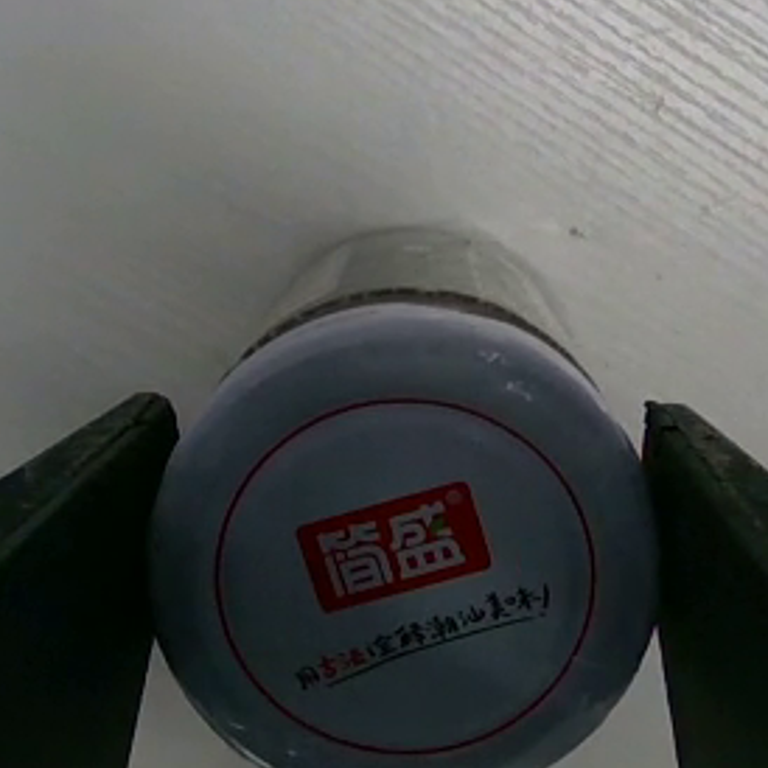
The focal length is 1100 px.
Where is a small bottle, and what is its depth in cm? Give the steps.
Location: (405, 550)
Edge pixels: (173, 664), (606, 412)
Apparent size = sqrt((606 - 173)^2 + (664 - 412)^2) = 501 px
Real size: about 5.7 cm
Distance = focal length * real size / apparent size = 1100 * 5.7 / 501 = 12.5 cm
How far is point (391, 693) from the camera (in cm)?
12.4
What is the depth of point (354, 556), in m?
0.122
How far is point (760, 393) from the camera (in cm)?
22.2
